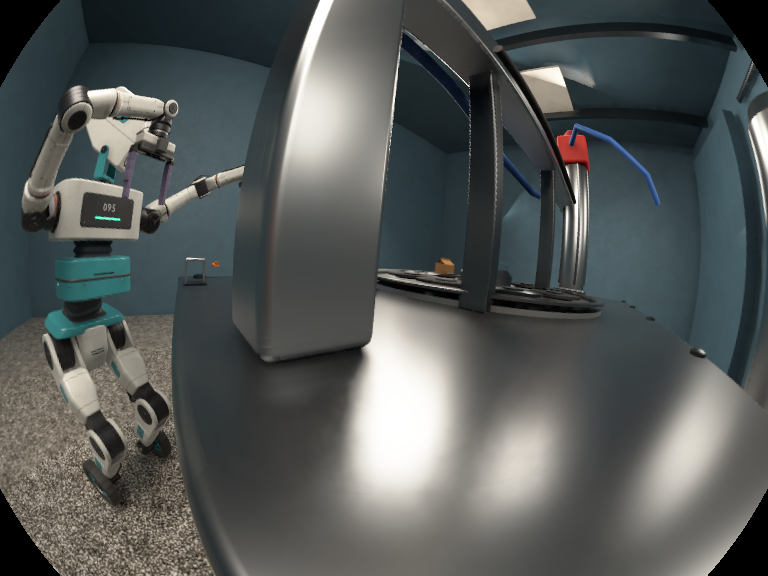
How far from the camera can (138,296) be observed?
247.9cm

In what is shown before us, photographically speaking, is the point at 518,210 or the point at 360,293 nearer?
the point at 360,293

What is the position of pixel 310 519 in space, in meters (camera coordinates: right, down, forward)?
(-0.039, 0.124, 0.097)

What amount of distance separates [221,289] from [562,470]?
0.904 meters

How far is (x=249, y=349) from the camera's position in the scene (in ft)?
1.050

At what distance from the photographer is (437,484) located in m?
0.133

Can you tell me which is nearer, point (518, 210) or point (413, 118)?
point (413, 118)

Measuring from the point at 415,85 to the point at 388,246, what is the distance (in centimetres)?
339.1

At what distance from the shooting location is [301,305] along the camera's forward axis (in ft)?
0.963

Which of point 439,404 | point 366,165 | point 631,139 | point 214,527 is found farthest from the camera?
point 631,139

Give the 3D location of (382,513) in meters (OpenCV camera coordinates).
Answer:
(-0.001, 0.127, 0.108)

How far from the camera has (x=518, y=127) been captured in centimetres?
100.3

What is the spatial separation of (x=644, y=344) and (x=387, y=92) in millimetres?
846

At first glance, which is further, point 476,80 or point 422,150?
point 422,150

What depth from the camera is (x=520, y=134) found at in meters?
1.065

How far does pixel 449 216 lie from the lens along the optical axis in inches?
267.42

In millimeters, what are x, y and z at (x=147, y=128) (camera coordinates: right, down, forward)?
(-737, -497, 461)

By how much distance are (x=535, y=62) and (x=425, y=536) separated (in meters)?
4.665

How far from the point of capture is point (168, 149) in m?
0.474

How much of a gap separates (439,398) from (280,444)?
0.164 meters

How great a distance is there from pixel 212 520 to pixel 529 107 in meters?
1.416

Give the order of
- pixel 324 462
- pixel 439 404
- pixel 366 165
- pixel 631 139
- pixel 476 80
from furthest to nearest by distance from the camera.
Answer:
pixel 631 139, pixel 476 80, pixel 366 165, pixel 439 404, pixel 324 462

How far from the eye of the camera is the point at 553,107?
3162 millimetres
